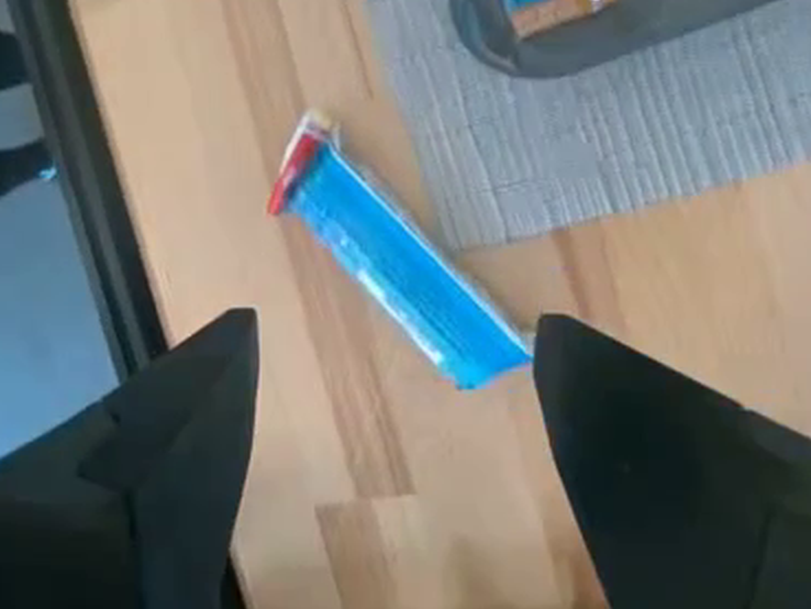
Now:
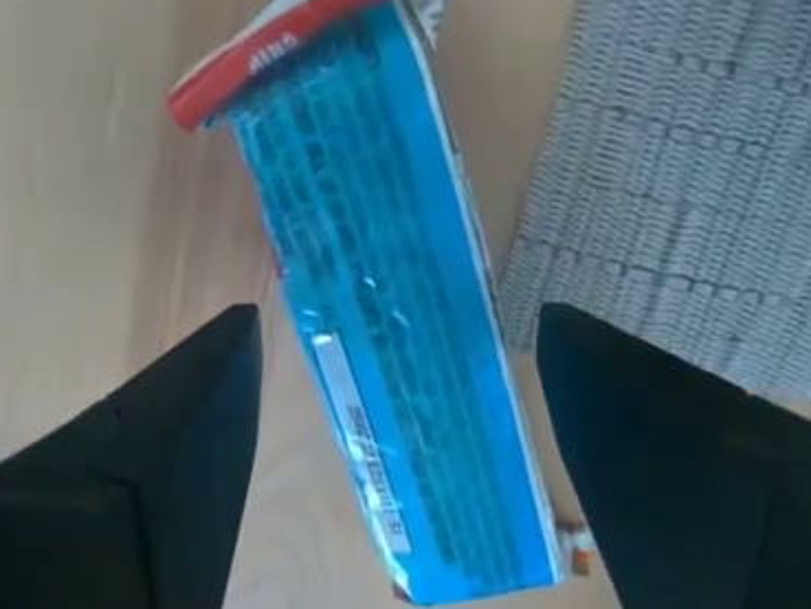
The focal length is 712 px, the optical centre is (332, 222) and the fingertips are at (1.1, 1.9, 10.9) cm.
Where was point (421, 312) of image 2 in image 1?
[388, 247]
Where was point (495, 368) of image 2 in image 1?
[432, 261]
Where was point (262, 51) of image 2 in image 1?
[285, 178]
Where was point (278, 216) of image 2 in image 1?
[319, 232]
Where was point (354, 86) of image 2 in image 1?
[320, 175]
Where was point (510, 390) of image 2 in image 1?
[448, 270]
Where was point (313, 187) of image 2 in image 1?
[324, 215]
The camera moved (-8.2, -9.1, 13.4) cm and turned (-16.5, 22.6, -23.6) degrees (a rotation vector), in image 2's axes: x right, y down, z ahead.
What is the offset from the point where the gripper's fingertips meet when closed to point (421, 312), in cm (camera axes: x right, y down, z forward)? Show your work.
In image 1: (388, 247)
Lens distortion: small
With the camera's turn undone = (388, 247) rotated by (16.5, -22.6, 23.6) degrees = (132, -2)
Shift in y = -2 − 312 = -314 px
Pixels from centre = -2 − 222 = -224 px
Depth = (focal length × move down − pixels from centre × move ahead) / shift = (712 × (-9.1) − (-224) × 13.4) / (-314) = (-6479.2 − (-3001.6)) / (-314) = -3477.6 / (-314) = 11.1 cm
Right of the camera = (x − centre x) × depth / focal length = (421 − 332) × 11.1 / 712 = 1.4 cm
Down from the camera = (y − centre y) × depth / focal length = (312 − 222) × 11.1 / 712 = 1.4 cm
Offset = (right, down, depth) − fingertips = (1.4, 1.4, 11.1) − (1.1, 1.9, 10.9) = (0.3, -0.5, 0.2) cm
Between the fingers? yes
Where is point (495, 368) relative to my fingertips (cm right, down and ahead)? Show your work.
In image 1: (432, 261)
Lens distortion: small
With the camera's turn undone = (432, 261) rotated by (16.5, -22.6, 23.6) degrees = (171, 33)
Shift in y = 33 − 368 = -335 px
Pixels from centre = 33 − 222 = -189 px
Depth = (focal length × move down − pixels from centre × move ahead) / shift = (712 × (-9.1) − (-189) × 13.4) / (-335) = (-6479.2 − (-2532.6)) / (-335) = -3946.6 / (-335) = 11.8 cm
Right of the camera = (x − centre x) × depth / focal length = (495 − 332) × 11.8 / 712 = 2.7 cm
Down from the camera = (y − centre y) × depth / focal length = (368 − 222) × 11.8 / 712 = 2.4 cm
Offset = (right, down, depth) − fingertips = (2.7, 2.4, 11.8) − (1.1, 1.9, 10.9) = (1.6, 0.5, 0.9) cm
Between the fingers? maybe
